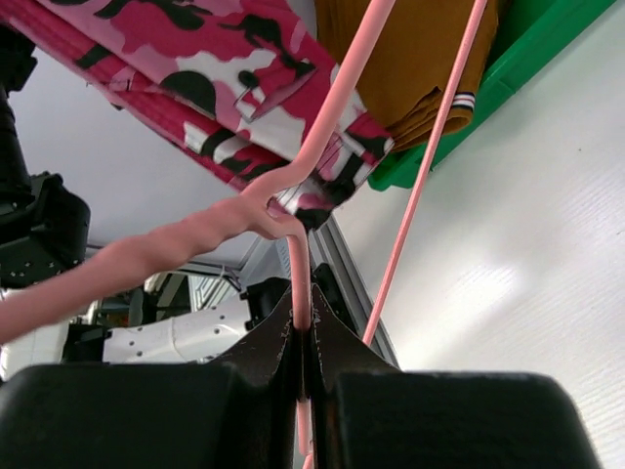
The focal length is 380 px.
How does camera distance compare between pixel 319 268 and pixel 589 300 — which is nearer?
pixel 589 300

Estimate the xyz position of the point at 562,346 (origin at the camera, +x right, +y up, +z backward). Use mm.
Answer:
(224, -97, -337)

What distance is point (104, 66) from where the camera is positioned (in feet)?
0.78

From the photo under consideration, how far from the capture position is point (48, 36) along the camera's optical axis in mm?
237

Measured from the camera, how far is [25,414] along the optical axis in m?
0.03

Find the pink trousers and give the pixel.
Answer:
(226, 68)

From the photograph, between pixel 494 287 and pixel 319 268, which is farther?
pixel 319 268

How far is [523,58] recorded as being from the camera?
376 millimetres

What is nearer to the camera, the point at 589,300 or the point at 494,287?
the point at 589,300

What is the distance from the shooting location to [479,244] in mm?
421

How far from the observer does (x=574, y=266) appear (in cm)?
34.1

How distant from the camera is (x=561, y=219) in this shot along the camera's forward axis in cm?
35.7

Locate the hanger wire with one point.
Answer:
[301,283]

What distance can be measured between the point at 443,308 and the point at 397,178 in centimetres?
16.8

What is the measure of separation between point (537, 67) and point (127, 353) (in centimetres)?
57.4

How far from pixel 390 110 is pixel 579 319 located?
0.28 metres

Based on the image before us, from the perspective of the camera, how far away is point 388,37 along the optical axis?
48.7cm

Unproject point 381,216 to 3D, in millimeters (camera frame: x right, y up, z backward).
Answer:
(101, 31, -559)

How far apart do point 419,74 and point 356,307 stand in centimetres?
32.3

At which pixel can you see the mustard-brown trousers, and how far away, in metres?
(410,59), 0.452 metres
